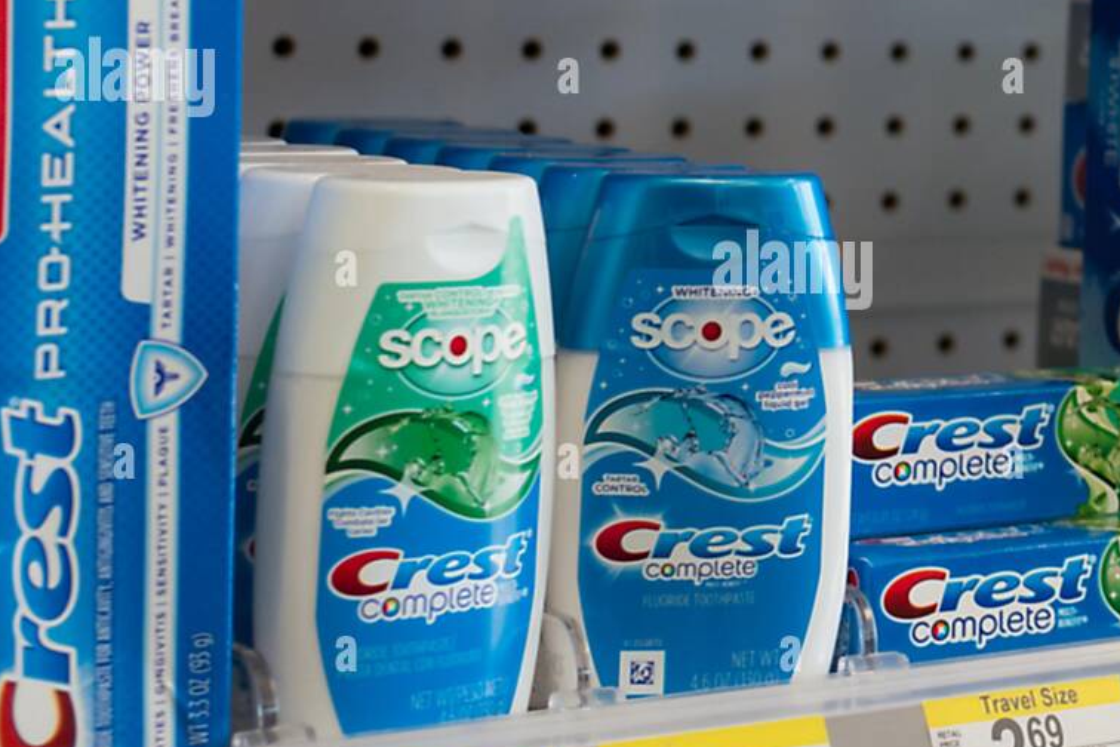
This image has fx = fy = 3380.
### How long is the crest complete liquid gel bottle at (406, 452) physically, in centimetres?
End to end, the crest complete liquid gel bottle at (406, 452) spans about 14.5cm.

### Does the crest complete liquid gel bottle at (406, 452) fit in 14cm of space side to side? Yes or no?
Yes

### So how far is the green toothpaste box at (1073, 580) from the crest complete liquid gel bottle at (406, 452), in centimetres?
Between the green toothpaste box at (1073, 580) and the crest complete liquid gel bottle at (406, 452), the distance is 22.4cm.

